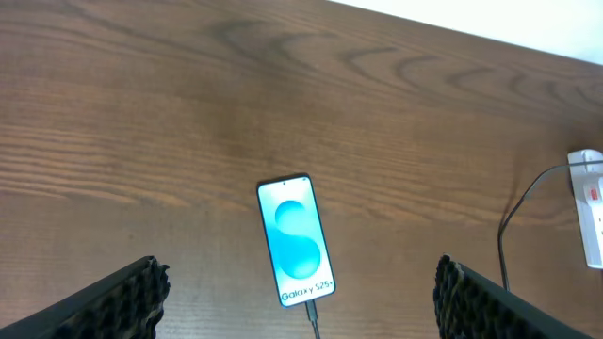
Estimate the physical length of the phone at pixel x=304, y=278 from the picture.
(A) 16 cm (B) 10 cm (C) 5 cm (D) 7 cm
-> (A)
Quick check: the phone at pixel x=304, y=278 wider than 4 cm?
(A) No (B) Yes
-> (B)
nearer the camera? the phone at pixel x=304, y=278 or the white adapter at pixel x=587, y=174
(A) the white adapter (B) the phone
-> (B)
